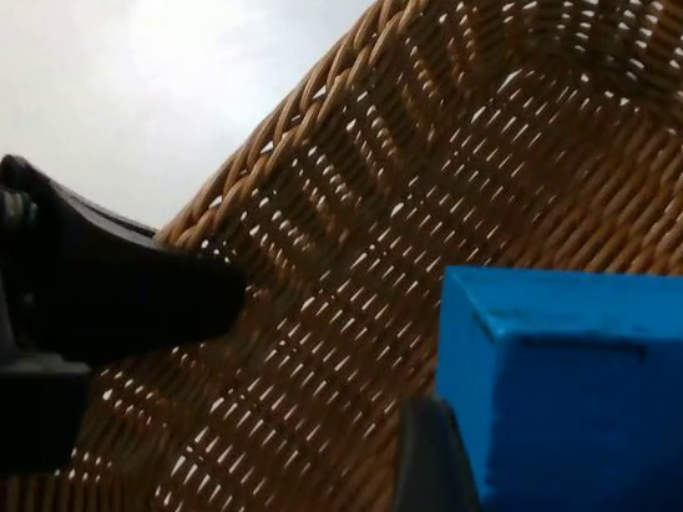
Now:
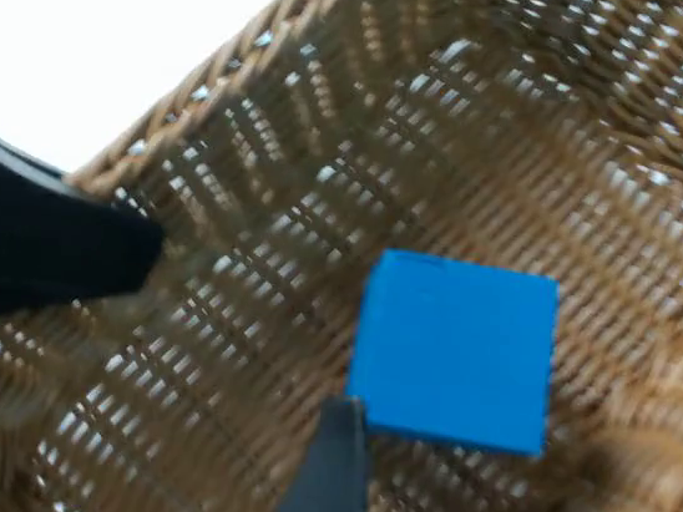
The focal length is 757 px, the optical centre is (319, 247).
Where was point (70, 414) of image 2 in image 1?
[181, 457]
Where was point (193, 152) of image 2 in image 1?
[267, 201]
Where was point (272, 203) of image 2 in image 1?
[347, 241]
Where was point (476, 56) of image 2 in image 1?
[533, 83]
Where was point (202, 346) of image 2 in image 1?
[296, 385]
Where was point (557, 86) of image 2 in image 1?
[620, 102]
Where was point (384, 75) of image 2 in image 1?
[441, 111]
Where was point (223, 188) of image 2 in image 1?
[300, 232]
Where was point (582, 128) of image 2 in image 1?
[650, 140]
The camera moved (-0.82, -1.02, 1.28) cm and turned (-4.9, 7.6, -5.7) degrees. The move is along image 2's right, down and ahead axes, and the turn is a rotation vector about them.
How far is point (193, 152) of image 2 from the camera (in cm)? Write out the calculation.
Match in image 1: (267, 201)
Lens distortion: small
Without the rotation = (267, 201) rotated by (4.9, -7.6, 5.7) degrees = (172, 124)
Shift in y = 124 - 152 = -28 px
Pixels from centre = 124 - 247 = -123 px
Depth = (focal length · move down - pixels from centre · move ahead) / shift = (757 · (-1.02) - (-123) · 1.28) / (-28) = (-772.14 - (-157.44)) / (-28) = -614.7 / (-28) = 22.0 cm
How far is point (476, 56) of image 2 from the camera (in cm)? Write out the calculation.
Match in image 1: (533, 83)
Lens distortion: small
Without the rotation = (533, 83) rotated by (4.9, -7.6, 5.7) degrees = (449, 37)
Shift in x = 449 - 476 = -27 px
Pixels from centre = 449 - 319 = 130 px
Depth = (focal length · move right - pixels from centre · move ahead) / shift = (757 · (-0.82) - 130 · 1.28) / (-27) = (-620.74 - 166.4) / (-27) = -787.14 / (-27) = 29.2 cm
